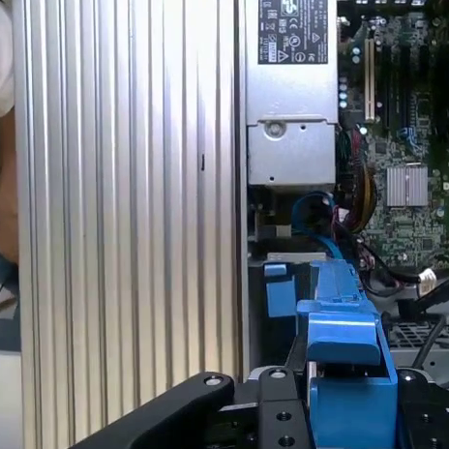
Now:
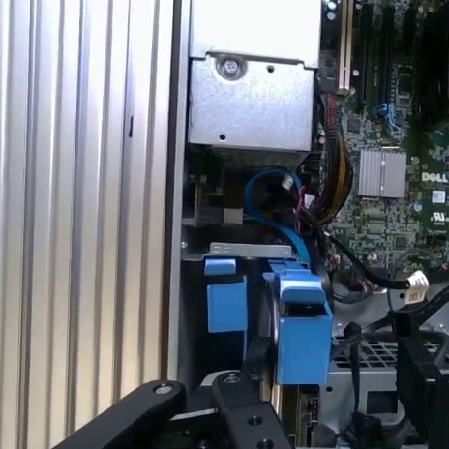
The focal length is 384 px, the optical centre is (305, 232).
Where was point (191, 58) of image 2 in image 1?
[247, 125]
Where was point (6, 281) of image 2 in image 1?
[120, 286]
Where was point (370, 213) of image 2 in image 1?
[399, 220]
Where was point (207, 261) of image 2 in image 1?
[266, 266]
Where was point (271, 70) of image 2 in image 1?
[303, 127]
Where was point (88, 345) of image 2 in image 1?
[180, 334]
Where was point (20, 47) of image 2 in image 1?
[123, 111]
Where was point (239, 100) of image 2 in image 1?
[282, 151]
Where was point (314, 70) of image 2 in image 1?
[334, 123]
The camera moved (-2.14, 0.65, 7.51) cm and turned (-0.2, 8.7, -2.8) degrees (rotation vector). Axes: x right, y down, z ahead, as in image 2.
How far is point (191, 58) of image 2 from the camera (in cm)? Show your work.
In image 1: (247, 125)
Lens distortion: small
Corrected for the turn = (247, 125) rotated by (0.2, -8.7, 2.8) degrees = (191, 116)
Shift in y = 116 - 58 = 58 px
Pixels from centre = 116 - 232 = -116 px
Depth = (focal length * move down - pixels from centre * move ahead) / shift = (384 * 0.65 - (-116) * 7.51) / 58 = (249.6 - (-871.16)) / 58 = 1120.76 / 58 = 19.3 cm
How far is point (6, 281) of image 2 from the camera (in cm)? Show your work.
In image 1: (120, 286)
Lens distortion: too large to triangulate
Depth ~ 33.2 cm
